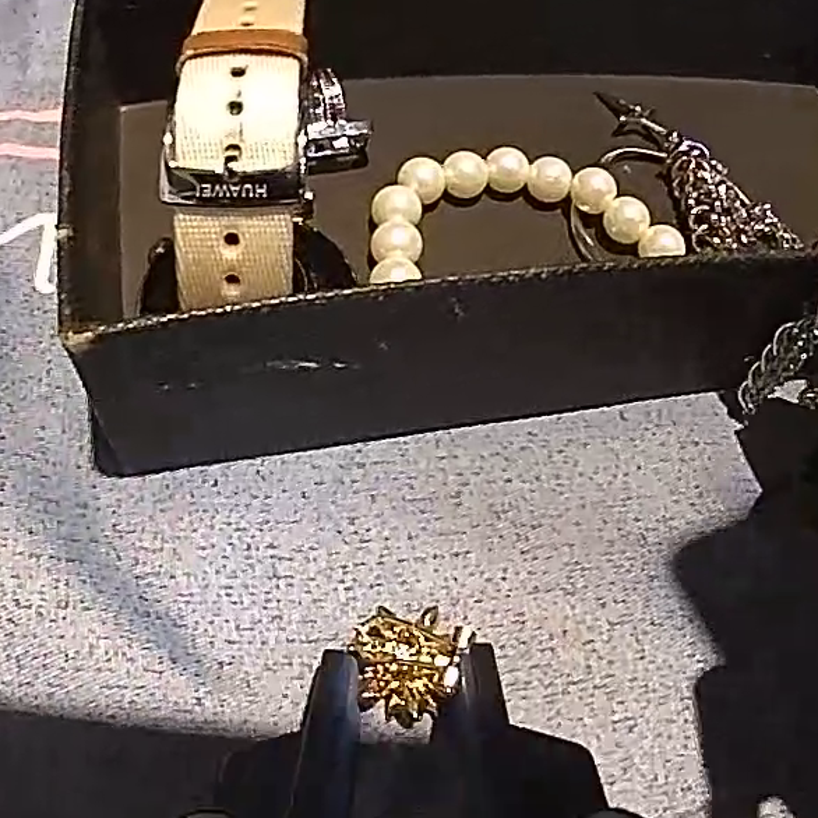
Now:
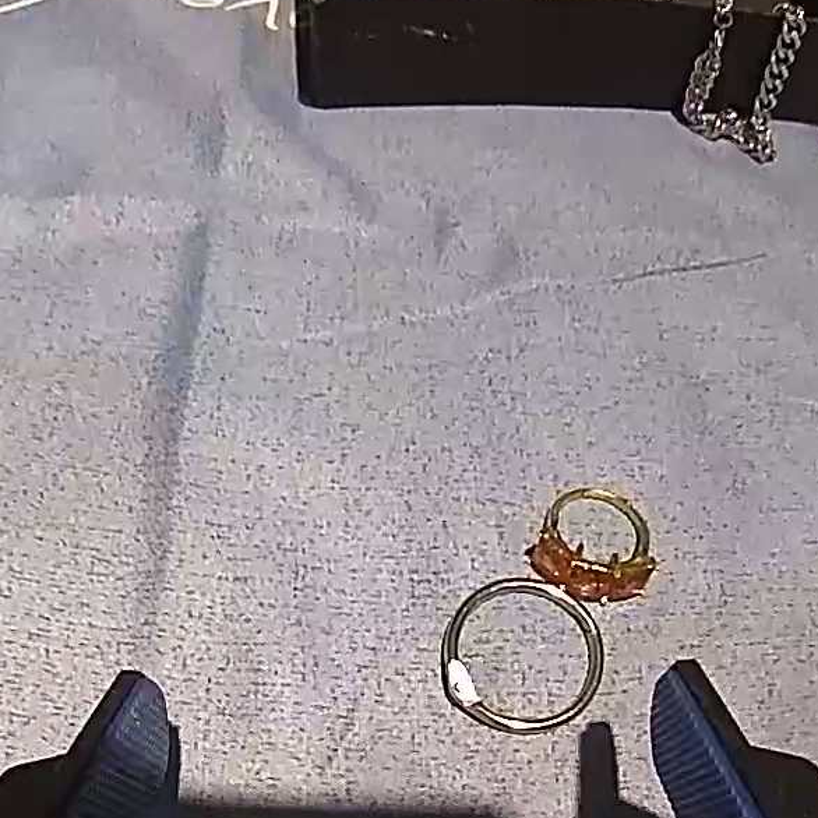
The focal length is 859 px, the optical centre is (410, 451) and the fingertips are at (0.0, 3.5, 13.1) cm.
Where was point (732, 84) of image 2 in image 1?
out of view
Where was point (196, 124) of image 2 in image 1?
out of view
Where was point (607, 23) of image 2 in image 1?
[632, 293]
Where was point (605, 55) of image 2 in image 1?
[622, 337]
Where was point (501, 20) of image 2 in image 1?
[441, 322]
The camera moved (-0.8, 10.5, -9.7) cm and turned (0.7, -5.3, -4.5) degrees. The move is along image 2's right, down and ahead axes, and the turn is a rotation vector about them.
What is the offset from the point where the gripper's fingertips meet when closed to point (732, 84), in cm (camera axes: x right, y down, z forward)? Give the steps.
In image 1: out of view, so can't triangulate
Depth ≈ 24.2 cm
Right of the camera ≈ 10.2 cm
Down from the camera ≈ -11.7 cm
Offset = (right, down, depth) − fingertips = (10.2, -11.7, 24.2) − (0.0, 3.5, 13.1) = (10.2, -15.2, 11.1) cm
If I closed now, would that point be between the fingertips? no
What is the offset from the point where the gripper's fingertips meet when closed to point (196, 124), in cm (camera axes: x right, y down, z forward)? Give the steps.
In image 1: out of view, so can't triangulate
Depth ≈ 22.6 cm
Right of the camera ≈ -6.1 cm
Down from the camera ≈ -9.3 cm
Offset = (right, down, depth) − fingertips = (-6.1, -9.3, 22.6) − (0.0, 3.5, 13.1) = (-6.1, -12.8, 9.5) cm
If I closed now, would that point be between the fingertips? no
